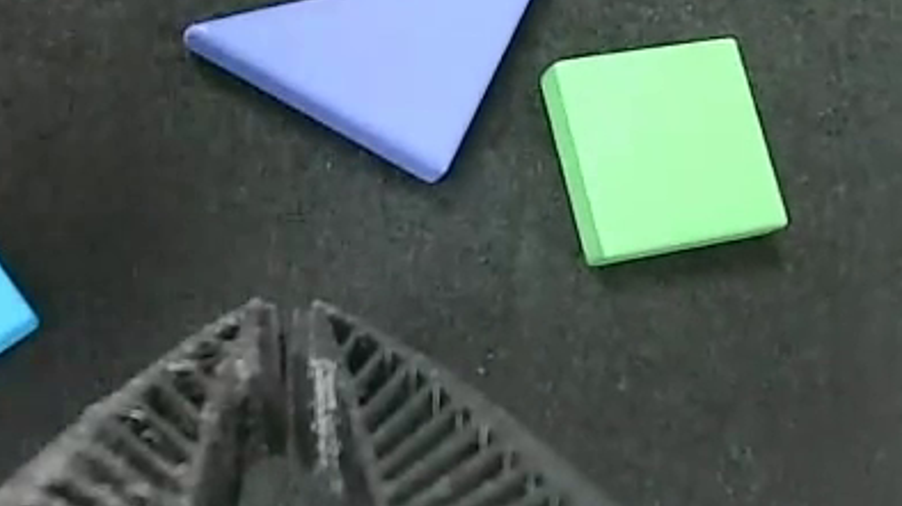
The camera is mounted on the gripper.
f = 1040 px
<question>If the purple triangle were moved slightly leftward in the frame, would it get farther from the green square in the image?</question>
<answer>yes</answer>
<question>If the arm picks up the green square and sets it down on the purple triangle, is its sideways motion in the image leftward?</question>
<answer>yes</answer>
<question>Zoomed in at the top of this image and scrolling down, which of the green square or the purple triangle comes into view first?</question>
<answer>the purple triangle</answer>
